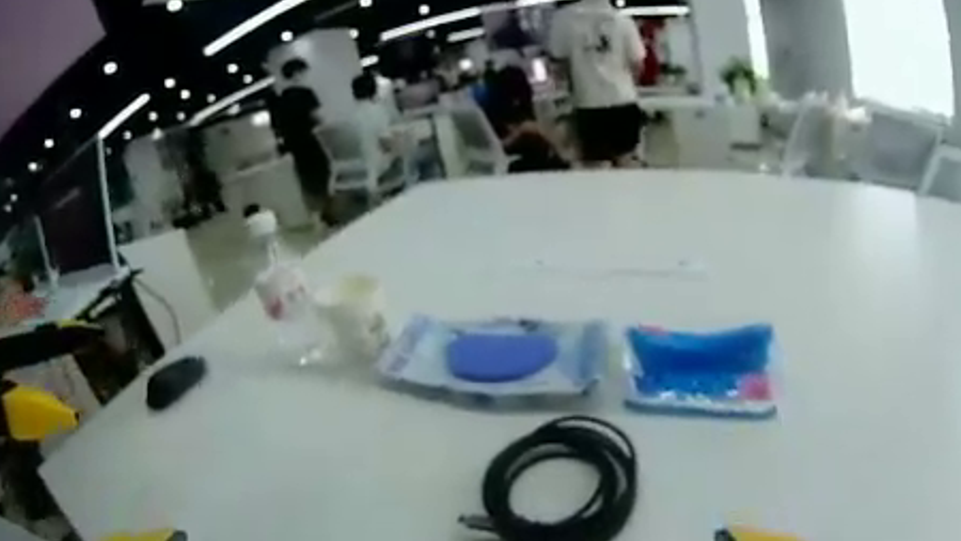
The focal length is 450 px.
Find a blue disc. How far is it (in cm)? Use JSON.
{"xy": [477, 358], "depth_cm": 42.3}
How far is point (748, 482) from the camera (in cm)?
24.5
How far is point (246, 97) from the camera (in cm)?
433.0
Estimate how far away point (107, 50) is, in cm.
273.7
